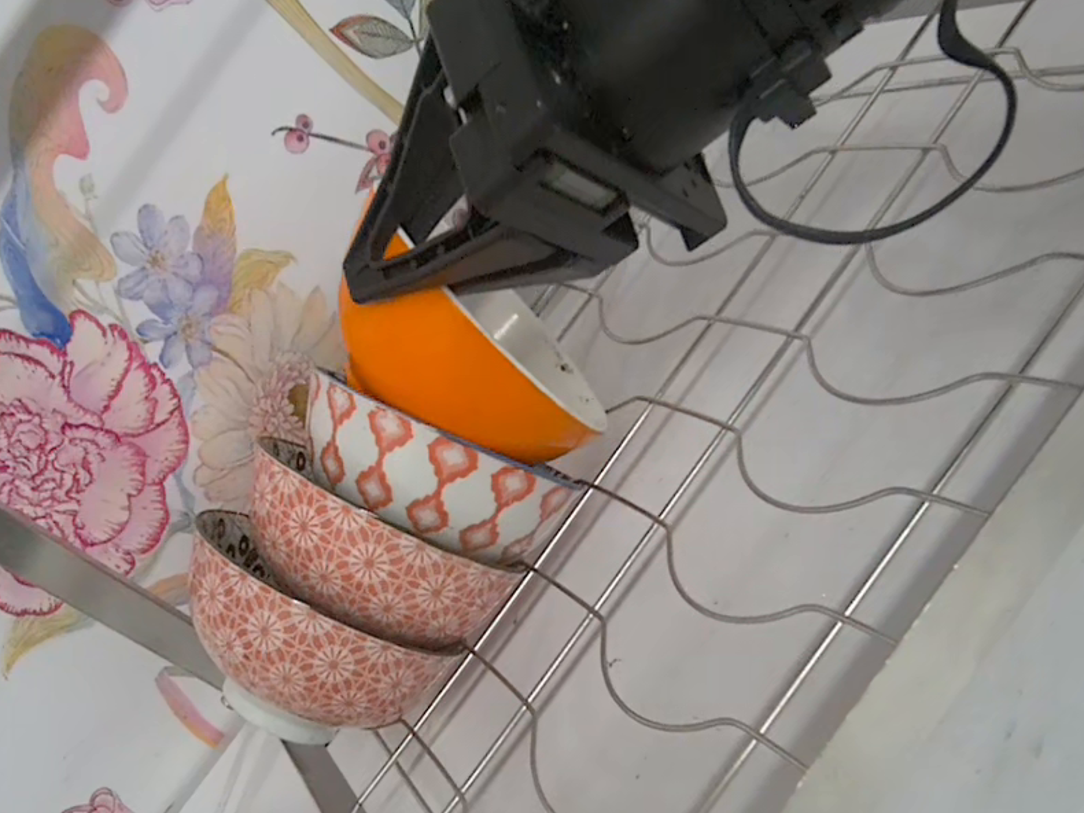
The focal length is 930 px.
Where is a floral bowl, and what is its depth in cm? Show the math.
Location: (423, 598)
Edge pixels: (252, 495), (486, 624)
Span in pixels = √((486 - 252)² + (624 - 495)²) = 267 px
Actual span ≈ 9.5 cm
Distance = focal length · actual span / span in pixels = 930 · 9.5 / 267 = 33.1 cm
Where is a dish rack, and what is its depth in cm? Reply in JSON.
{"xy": [834, 511], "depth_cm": 31.8}
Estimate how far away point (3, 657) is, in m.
0.527
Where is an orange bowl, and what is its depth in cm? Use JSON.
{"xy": [450, 357], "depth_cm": 29.5}
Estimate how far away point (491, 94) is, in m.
0.209
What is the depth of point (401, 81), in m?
0.517
